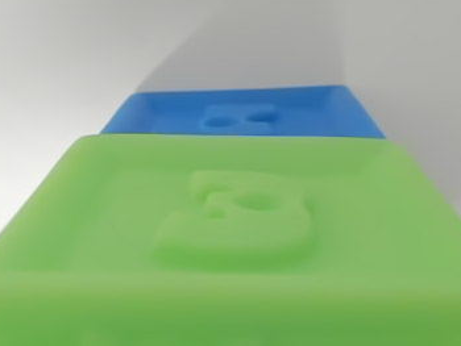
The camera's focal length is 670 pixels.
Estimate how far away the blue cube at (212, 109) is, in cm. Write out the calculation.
Physical size ≈ 5.6 cm
Edges: (120, 108), (367, 112)
Size in the image = √((367 - 120)² + (112 - 108)²) = 247 px
Depth = focal length × physical size / size in the image = 670 × 5.6 / 247 = 15.2 cm
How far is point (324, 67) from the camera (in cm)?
16.3
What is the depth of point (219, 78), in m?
0.163
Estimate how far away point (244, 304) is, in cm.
7.0
